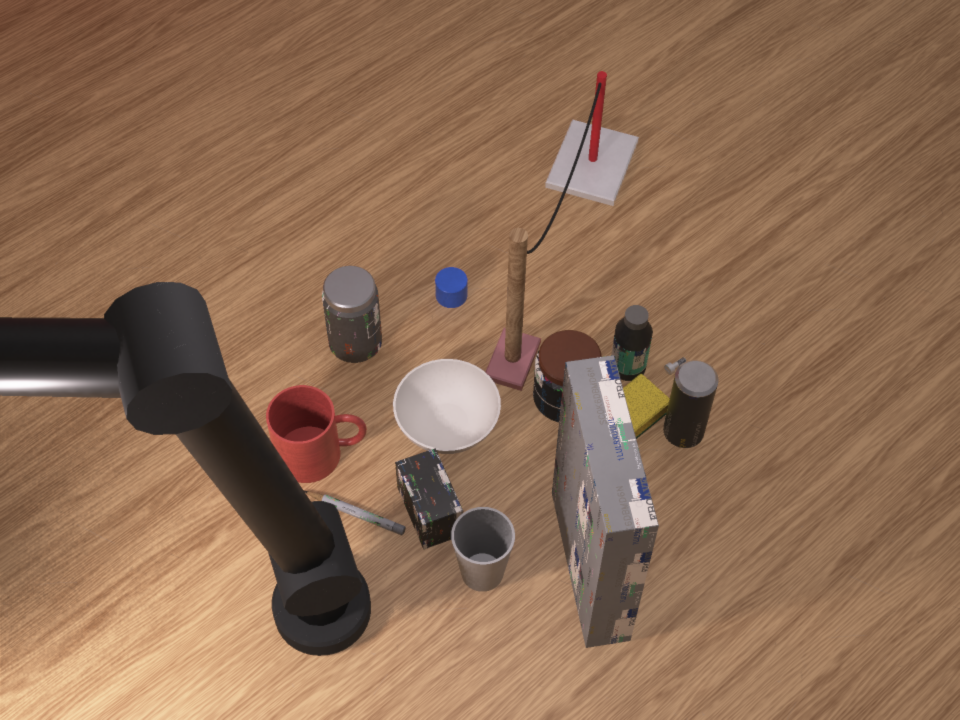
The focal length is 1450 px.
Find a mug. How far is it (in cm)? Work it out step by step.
Location: (304, 423)
Edge pixels: (274, 398), (339, 459)
Span in pixels = √((339 − 274)² + (459 − 398)²) = 89 px
Physical span ≈ 11.3 cm
Depth = focal length × physical span ÷ span in pixels = 1450 × 11.3 ÷ 89 = 184.1 cm
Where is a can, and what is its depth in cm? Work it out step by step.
Location: (690, 403)
Edge pixels: (670, 399), (710, 409)
Span in pixels = √((710 − 670)² + (409 − 399)²) = 41 px
Physical span ≈ 5.1 cm
Depth = focal length × physical span ÷ span in pixels = 1450 × 5.1 ÷ 41 = 180.4 cm
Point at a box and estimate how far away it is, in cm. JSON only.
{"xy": [602, 501], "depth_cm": 147.2}
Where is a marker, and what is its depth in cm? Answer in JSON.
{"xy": [360, 513], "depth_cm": 178.9}
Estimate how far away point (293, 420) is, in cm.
184.4
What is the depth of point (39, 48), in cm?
223.6
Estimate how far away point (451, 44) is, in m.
2.247
